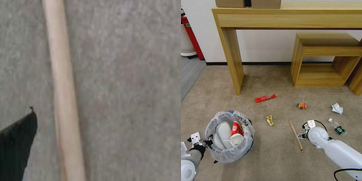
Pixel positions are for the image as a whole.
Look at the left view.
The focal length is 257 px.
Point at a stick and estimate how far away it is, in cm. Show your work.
Position in the image: (66, 106)
Opposite edges: (54, 111), (77, 108)
Span in pixels = sqrt((77 - 54)^2 + (111 - 108)^2) = 23 px
Physical span: about 1.7 cm
Depth = focal length * physical span / span in pixels = 257 * 1.7 / 23 = 19.0 cm
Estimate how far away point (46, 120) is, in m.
0.192
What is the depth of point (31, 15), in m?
0.189
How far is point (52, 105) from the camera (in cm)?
19.2
